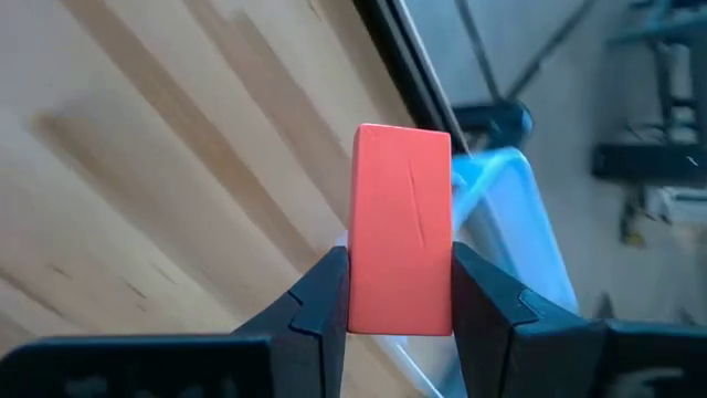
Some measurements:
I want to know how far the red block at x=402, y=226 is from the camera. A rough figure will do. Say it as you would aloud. Ten centimetres
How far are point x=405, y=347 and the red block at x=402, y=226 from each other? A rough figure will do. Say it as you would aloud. Twenty-four centimetres
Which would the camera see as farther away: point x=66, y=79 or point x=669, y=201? Point x=669, y=201
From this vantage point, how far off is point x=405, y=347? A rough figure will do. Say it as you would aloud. Thirty centimetres
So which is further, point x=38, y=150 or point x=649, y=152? Point x=649, y=152
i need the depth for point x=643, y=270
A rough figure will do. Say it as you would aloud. Three hundred fifty-one centimetres
